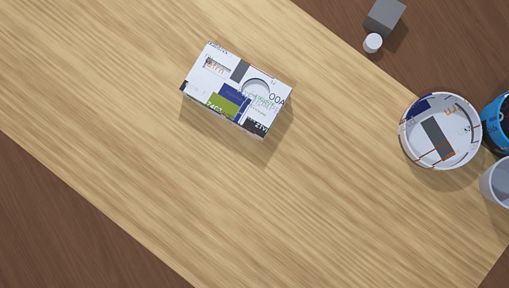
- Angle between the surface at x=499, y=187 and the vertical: 90°
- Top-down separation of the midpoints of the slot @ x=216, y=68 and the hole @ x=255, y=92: 1.8 inches
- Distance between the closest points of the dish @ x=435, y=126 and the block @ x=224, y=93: 4.7 inches
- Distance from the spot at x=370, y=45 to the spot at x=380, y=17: 1.2 inches
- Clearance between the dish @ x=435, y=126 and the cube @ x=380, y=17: 3.0 inches
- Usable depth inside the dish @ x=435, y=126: 0.9 inches
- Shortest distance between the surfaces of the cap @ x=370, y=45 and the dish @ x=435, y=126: 2.7 inches
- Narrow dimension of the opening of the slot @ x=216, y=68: 0.5 inches
